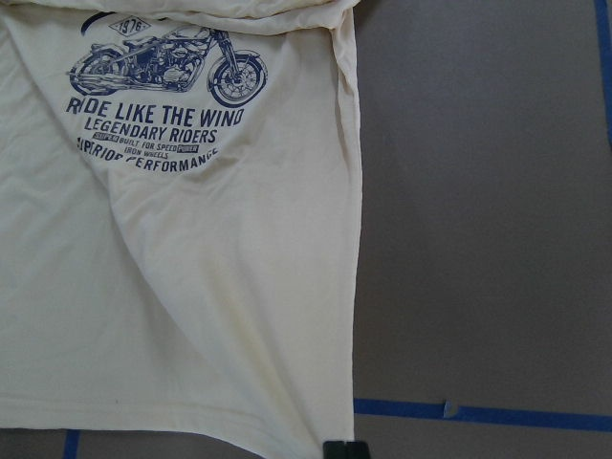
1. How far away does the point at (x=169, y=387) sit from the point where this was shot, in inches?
12.8
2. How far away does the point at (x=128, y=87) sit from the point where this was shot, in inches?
14.9
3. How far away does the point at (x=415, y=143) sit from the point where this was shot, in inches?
13.8
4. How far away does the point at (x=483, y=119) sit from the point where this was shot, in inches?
13.7
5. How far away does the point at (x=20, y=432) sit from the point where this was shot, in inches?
13.2
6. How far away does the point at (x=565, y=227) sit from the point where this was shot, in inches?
12.8
